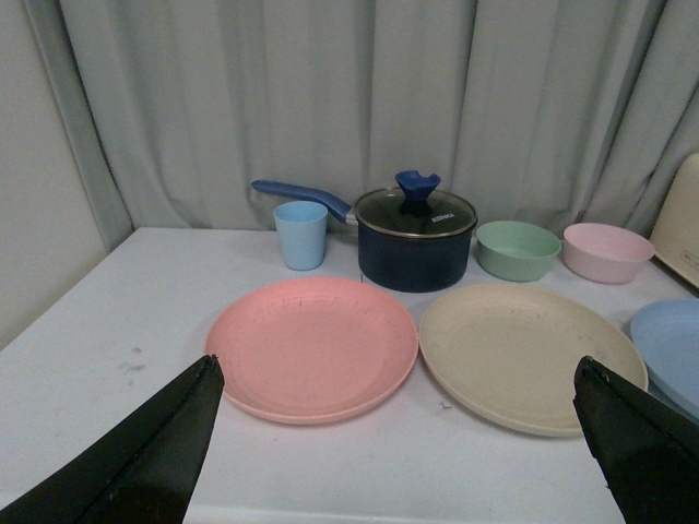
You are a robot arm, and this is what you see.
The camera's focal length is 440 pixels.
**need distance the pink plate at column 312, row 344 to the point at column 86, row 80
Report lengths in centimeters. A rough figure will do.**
That's roughly 48 centimeters.

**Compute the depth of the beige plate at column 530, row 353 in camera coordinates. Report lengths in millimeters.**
476 millimeters.

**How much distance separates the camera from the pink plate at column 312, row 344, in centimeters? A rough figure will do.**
The camera is 49 centimeters from the pink plate at column 312, row 344.

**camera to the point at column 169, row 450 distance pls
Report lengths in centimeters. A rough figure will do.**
I'd say 8 centimeters.

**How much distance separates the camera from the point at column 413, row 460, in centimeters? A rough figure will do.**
I'd estimate 37 centimeters.

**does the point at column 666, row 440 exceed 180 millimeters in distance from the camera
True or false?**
false

